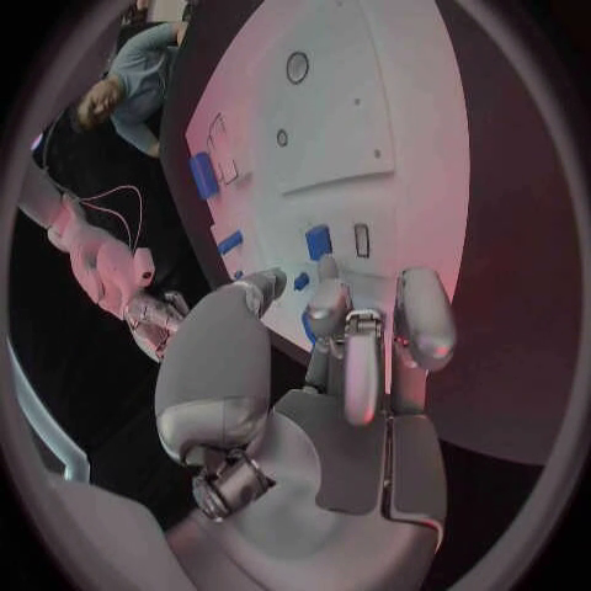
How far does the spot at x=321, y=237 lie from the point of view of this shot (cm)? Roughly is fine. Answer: 14
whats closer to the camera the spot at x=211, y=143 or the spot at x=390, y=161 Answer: spot at x=390, y=161
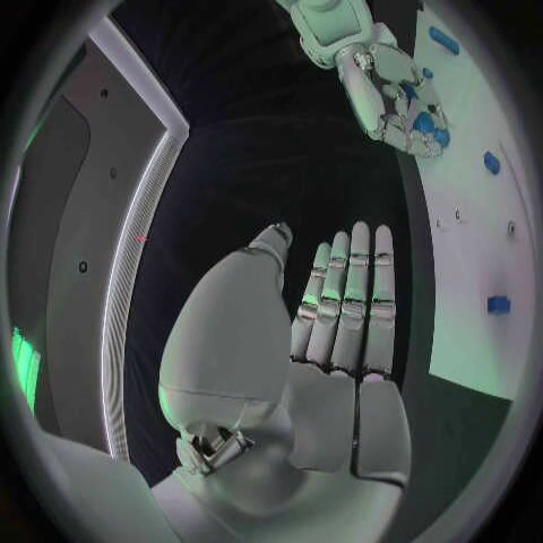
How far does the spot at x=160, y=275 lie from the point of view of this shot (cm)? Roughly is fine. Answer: 73
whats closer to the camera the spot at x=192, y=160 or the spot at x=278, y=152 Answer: spot at x=278, y=152
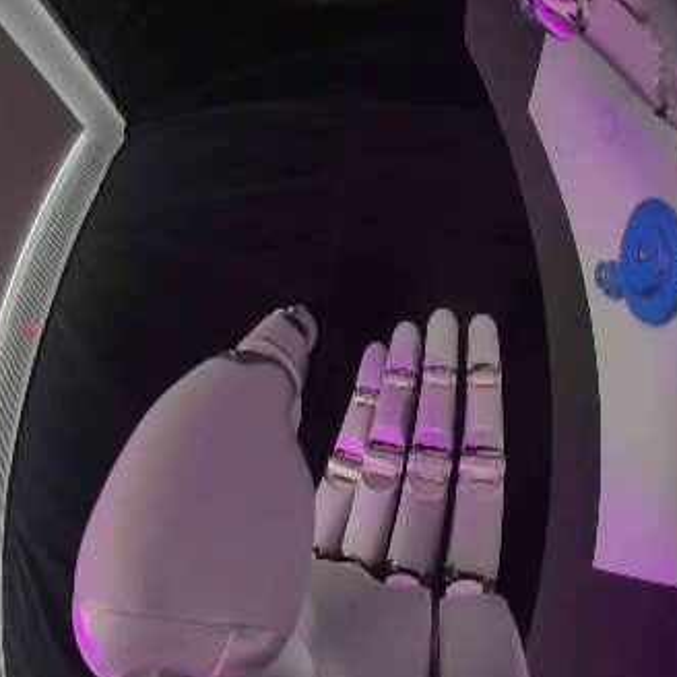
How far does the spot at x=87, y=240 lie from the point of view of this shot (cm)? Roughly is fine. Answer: 78
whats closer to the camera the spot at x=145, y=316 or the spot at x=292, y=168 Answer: spot at x=145, y=316
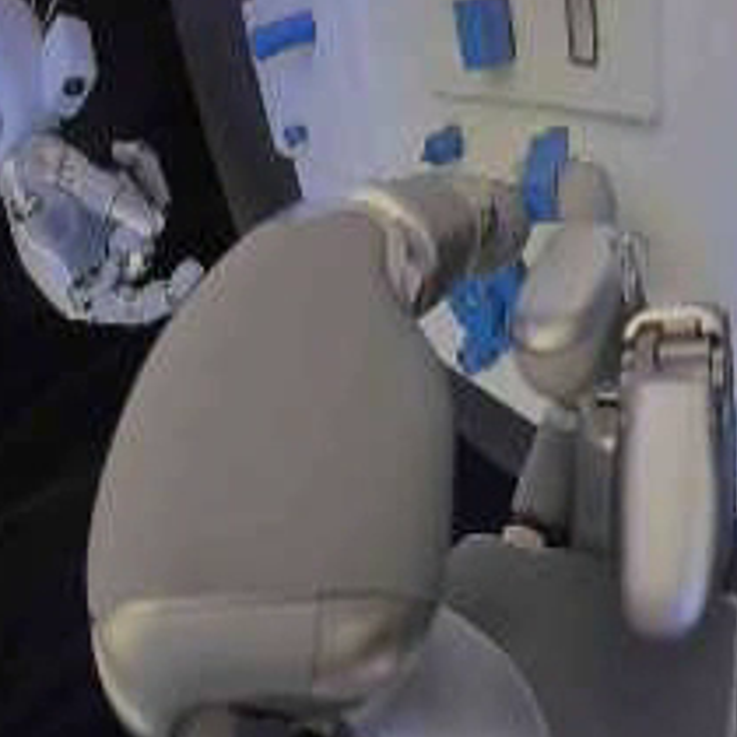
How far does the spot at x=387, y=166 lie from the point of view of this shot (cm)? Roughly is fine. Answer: 28
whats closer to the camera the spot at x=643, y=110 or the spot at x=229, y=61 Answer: spot at x=643, y=110
